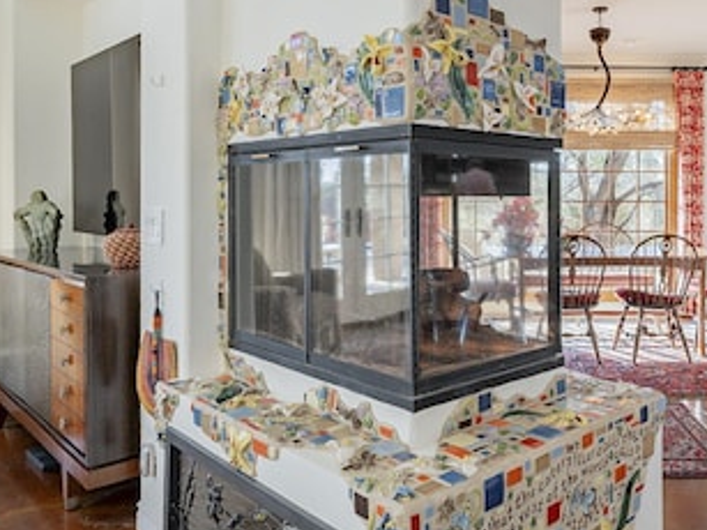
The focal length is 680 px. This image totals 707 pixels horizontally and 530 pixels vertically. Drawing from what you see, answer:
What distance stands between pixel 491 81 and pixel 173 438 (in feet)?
4.58

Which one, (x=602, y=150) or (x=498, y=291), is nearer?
(x=498, y=291)

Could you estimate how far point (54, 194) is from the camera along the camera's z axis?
4.28m

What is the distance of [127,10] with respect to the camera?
3.58 metres

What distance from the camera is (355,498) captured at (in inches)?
56.0

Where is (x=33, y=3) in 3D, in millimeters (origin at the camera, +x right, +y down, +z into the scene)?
(-1812, -1527, 4073)

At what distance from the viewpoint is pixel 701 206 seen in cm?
629

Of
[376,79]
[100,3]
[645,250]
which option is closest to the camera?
[376,79]

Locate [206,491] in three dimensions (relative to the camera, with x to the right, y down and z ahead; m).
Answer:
(-0.40, 0.63, 2.08)

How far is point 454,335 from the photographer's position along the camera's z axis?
5.45ft

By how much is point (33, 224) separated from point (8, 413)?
97 cm

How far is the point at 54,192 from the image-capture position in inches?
168

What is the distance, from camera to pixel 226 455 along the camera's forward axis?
1.89 meters

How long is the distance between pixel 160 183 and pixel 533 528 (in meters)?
1.62

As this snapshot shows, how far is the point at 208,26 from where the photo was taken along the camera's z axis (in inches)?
87.4

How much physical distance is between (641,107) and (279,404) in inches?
228

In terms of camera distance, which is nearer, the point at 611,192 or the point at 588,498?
the point at 588,498

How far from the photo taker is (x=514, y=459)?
1488mm

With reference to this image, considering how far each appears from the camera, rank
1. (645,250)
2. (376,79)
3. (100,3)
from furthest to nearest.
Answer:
(645,250)
(100,3)
(376,79)

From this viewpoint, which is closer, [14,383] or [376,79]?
[376,79]

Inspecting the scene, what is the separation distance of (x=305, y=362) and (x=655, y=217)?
576 centimetres

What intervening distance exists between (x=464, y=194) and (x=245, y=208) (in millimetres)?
816

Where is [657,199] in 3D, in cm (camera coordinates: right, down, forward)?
(316, -68, 657)
